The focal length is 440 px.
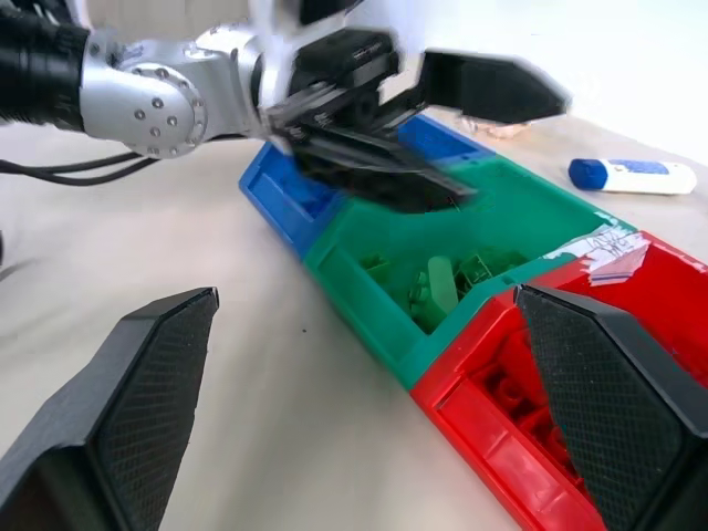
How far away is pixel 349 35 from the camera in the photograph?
0.629 feet

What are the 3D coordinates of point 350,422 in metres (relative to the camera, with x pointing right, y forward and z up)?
(0.000, 0.238, -0.086)

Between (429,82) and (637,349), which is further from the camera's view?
(429,82)

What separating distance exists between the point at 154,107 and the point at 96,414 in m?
0.221

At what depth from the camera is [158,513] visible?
7.0 cm

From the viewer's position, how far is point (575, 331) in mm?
80

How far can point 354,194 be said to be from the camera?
17.9cm

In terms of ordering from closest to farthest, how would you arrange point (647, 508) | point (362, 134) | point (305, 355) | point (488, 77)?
point (647, 508), point (362, 134), point (488, 77), point (305, 355)

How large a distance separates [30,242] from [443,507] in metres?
0.347

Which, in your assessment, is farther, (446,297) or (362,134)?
(446,297)

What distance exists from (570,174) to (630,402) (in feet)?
1.671

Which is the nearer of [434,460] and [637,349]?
[637,349]

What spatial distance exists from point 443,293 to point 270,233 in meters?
0.166

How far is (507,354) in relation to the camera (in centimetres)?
22.0

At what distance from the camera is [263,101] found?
7.86 inches

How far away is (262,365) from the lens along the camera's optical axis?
0.264m

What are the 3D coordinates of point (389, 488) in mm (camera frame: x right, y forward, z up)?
(20, 212, -109)

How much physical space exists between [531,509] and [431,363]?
75 millimetres

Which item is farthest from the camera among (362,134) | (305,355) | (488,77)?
(305,355)

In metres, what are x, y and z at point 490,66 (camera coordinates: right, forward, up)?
(0.065, 0.199, 0.091)

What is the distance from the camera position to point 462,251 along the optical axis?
14.00 inches

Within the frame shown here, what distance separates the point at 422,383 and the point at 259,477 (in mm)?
92

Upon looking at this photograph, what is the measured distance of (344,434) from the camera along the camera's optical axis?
9.16 inches
